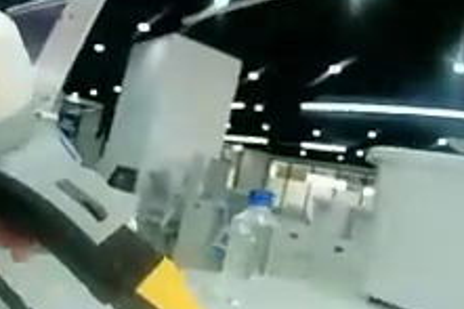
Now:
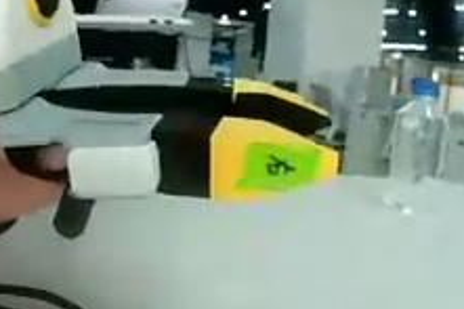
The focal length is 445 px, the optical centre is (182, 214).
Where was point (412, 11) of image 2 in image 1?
[259, 106]
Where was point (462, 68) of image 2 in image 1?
[302, 163]
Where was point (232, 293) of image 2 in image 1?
out of view
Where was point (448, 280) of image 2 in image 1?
out of view
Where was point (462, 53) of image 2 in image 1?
[304, 149]
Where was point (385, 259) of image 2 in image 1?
out of view
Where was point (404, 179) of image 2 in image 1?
[233, 275]
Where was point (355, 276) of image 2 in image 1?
out of view
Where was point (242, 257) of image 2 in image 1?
out of view
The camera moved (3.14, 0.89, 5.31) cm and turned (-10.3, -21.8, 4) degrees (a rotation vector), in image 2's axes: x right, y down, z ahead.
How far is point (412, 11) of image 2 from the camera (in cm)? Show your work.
In image 1: (259, 106)
Lens distortion: too large to triangulate
Estimated depth ≈ 411.1 cm
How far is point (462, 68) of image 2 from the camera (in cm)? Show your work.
In image 1: (302, 163)
Lens distortion: too large to triangulate
Estimated depth ≈ 402.9 cm
